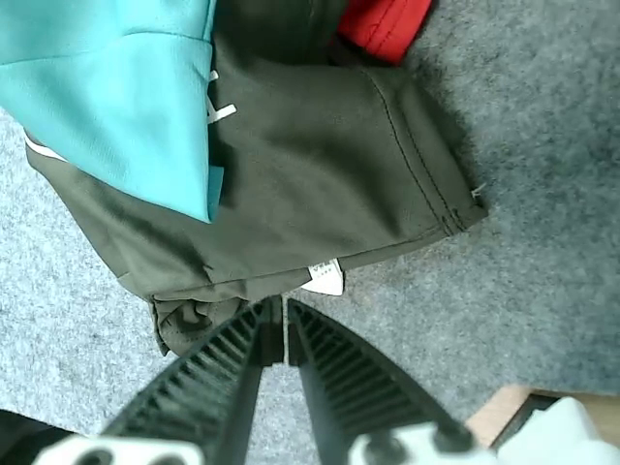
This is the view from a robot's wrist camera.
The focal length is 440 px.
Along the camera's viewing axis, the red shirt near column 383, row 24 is 21.0 centimeters out.
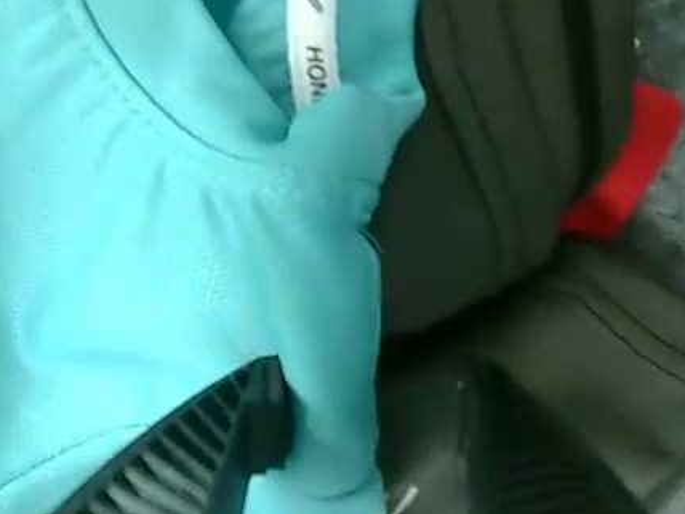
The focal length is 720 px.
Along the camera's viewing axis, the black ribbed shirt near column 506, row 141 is 15.6 centimeters out.
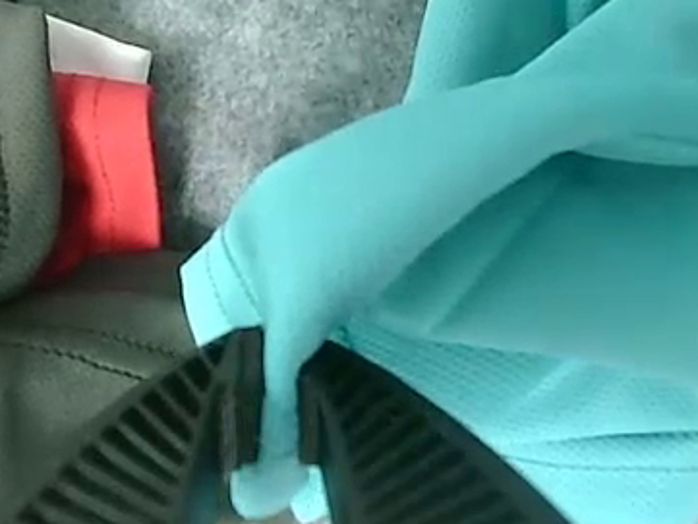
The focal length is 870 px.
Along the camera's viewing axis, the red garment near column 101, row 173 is 17.8 centimeters out.
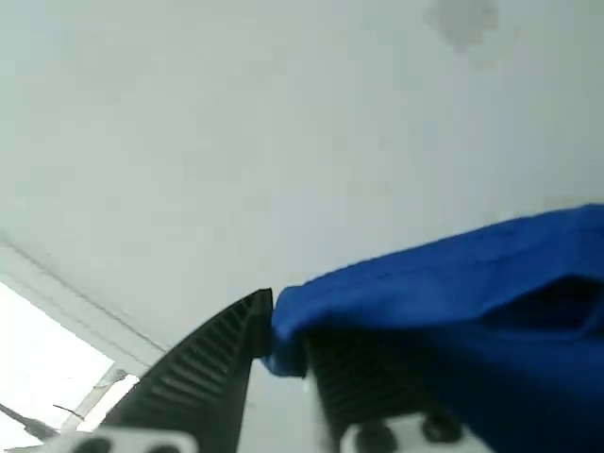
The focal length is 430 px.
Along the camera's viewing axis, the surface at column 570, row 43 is 45.5 centimeters out.
